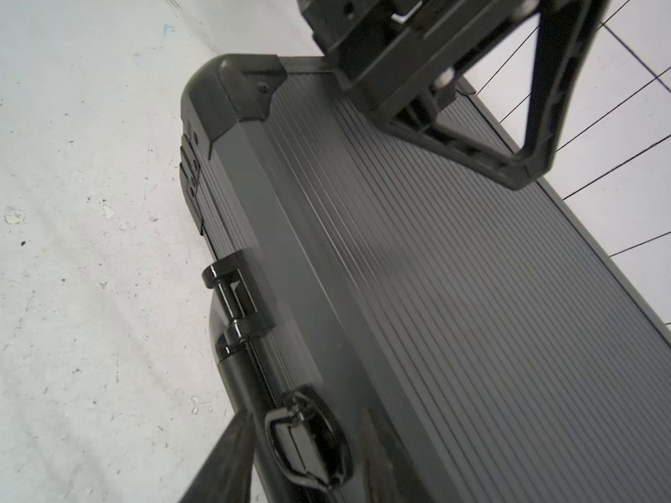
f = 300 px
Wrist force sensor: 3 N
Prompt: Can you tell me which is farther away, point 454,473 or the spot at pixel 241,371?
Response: The spot at pixel 241,371

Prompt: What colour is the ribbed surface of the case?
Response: Dark grey

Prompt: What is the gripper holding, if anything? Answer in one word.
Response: Nothing

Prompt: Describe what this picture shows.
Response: A dark ribbed hard case with black fittings rests on a pale, scuffed surface, with a black bracket-like part above it and blurry gripper fingers at the bottom edge.

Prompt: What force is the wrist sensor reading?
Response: 3 N

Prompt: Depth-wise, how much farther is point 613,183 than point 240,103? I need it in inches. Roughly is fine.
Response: Around 9 inches

